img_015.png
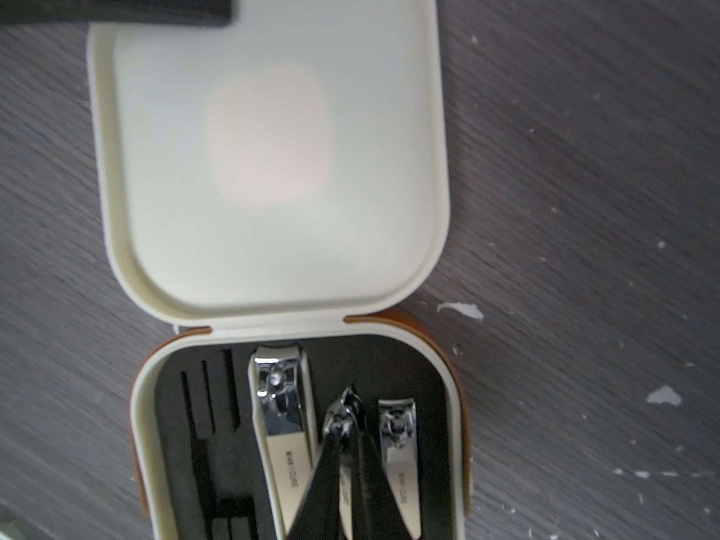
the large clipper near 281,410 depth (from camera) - 92 millimetres
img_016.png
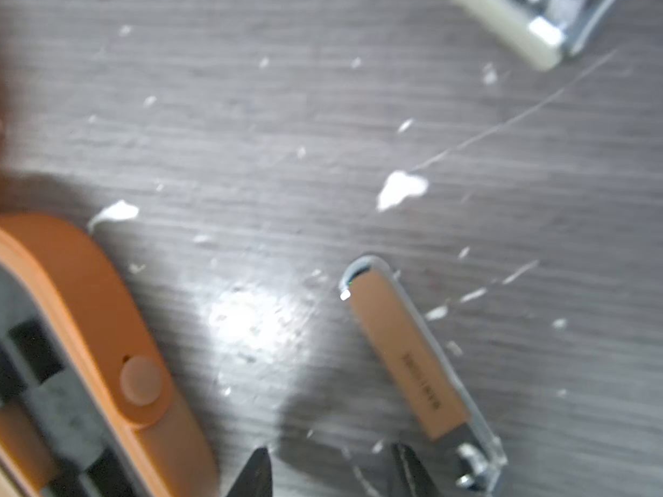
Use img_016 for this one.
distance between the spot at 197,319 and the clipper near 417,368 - 59 millimetres
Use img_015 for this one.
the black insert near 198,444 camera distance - 101 millimetres
